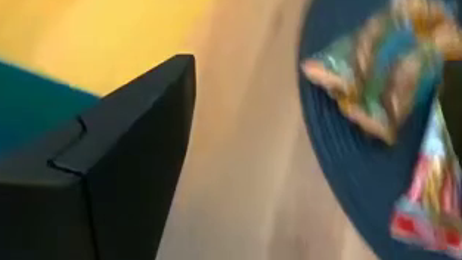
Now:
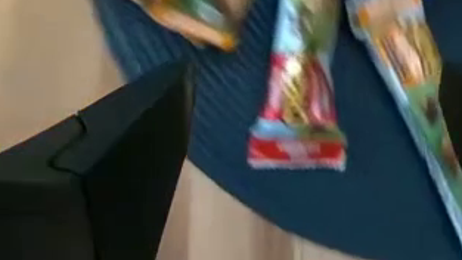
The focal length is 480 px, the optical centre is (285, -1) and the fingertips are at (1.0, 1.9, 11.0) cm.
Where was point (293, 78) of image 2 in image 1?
[433, 172]
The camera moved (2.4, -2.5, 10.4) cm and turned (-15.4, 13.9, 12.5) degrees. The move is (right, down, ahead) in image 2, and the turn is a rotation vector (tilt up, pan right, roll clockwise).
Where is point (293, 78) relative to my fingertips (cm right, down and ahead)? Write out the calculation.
Same point in image 1: (433, 172)
Lens distortion: small
Corrected for the turn = (433, 172) rotated by (15.4, -13.9, -12.5) degrees = (325, 12)
Shift in y = 12 - 78 = -66 px
Pixels from centre = 12 - (-1) = 13 px
Depth = (focal length * move down - pixels from centre * move ahead) / shift = (480 * (-2.5) - 13 * 10.4) / (-66) = (-1200 - 135.2) / (-66) = -1335.2 / (-66) = 20.2 cm
Right of the camera = (x - centre x) * depth / focal length = (293 - 285) * 20.2 / 480 = 0.3 cm
Down from the camera = (y - centre y) * depth / focal length = (78 - (-1)) * 20.2 / 480 = 3.3 cm
From the fingertips = (right, down, depth) - fingertips = (0.3, 3.3, 20.2) - (1.0, 1.9, 11.0) = (-0.7, 1.4, 9.2) cm
If I closed now, would that point be between the fingertips? no
